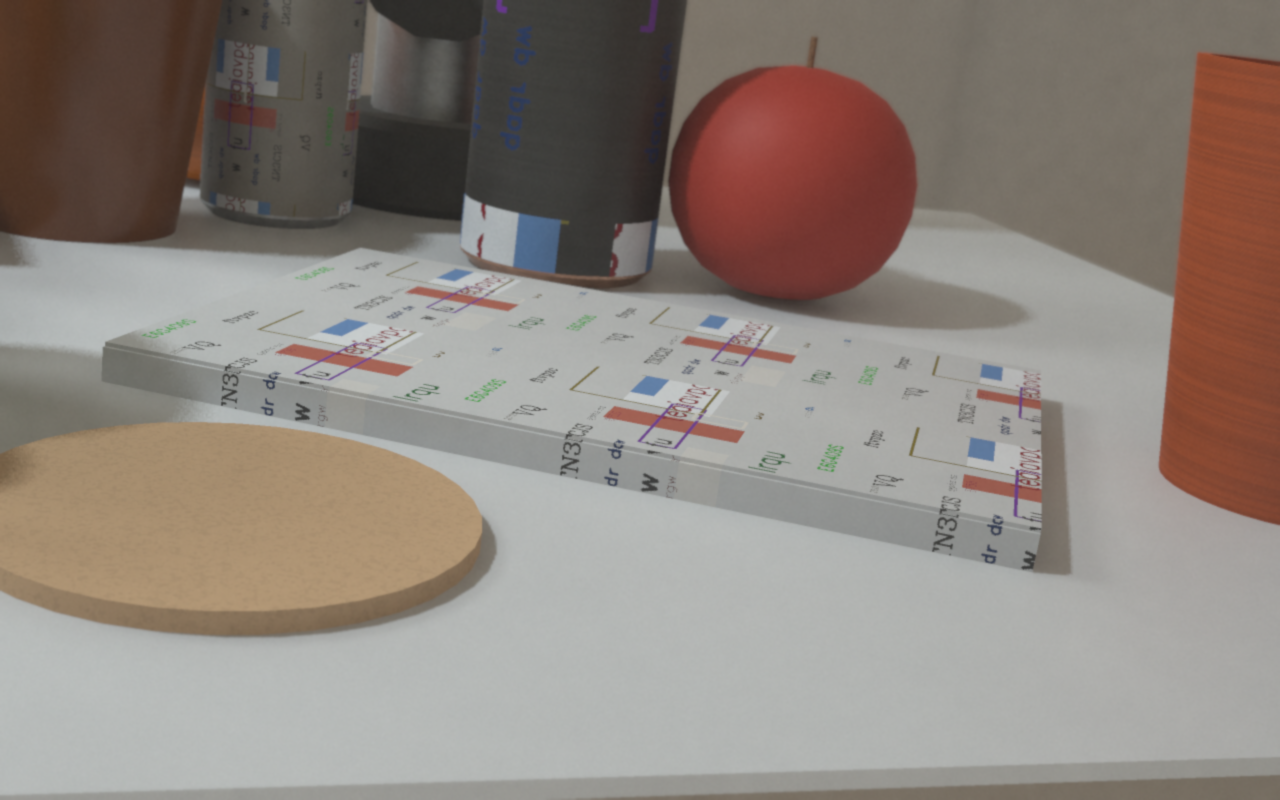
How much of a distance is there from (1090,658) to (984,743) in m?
0.046

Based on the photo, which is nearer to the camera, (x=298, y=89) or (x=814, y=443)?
(x=814, y=443)

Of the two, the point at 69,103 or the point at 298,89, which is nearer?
the point at 69,103

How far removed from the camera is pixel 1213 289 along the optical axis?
0.365 metres

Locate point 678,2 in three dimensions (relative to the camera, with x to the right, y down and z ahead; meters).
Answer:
(0.012, -0.127, 0.502)

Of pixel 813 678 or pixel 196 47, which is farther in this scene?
pixel 196 47

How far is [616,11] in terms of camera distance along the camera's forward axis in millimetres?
486

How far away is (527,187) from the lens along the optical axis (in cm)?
50.2

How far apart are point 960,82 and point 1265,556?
418.1cm

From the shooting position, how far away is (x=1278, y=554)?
34.5 centimetres

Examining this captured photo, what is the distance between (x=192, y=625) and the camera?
0.241 meters

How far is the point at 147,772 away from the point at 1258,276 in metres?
0.263

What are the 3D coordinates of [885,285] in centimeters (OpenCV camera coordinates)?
(9.2, -4.3, 58.8)

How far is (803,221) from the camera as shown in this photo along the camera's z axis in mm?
497

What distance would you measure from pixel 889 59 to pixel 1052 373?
3.796m

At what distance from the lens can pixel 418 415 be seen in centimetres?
33.9

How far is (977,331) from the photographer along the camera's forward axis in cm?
53.0

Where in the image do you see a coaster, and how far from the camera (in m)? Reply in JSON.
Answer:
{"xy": [227, 528], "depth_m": 0.273}
